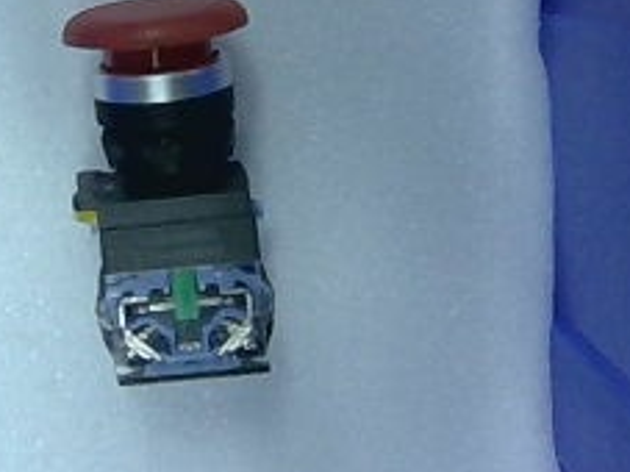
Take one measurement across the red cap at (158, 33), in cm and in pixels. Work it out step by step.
Physical span ≈ 3.5 cm
Endpoints: (65, 42), (242, 26)
Apparent span = √((242 − 65)² + (42 − 26)²) = 178 px
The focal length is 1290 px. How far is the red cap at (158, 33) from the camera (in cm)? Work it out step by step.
Distance = focal length × physical span ÷ apparent span = 1290 × 3.5 ÷ 178 = 25.4 cm
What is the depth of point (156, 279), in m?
0.263
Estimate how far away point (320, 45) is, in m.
0.286
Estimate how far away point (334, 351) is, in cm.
29.6
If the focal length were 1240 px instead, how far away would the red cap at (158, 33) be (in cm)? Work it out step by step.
Distance = focal length × physical span ÷ apparent span = 1240 × 3.5 ÷ 178 = 24.4 cm
